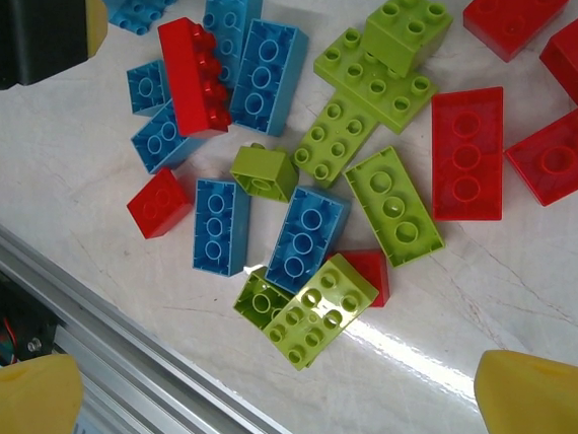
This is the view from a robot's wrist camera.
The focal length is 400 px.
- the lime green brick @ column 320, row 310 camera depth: 21.7 cm
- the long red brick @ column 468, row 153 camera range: 20.2 cm
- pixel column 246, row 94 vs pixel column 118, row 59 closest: pixel column 246, row 94
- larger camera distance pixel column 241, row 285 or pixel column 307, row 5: pixel column 241, row 285
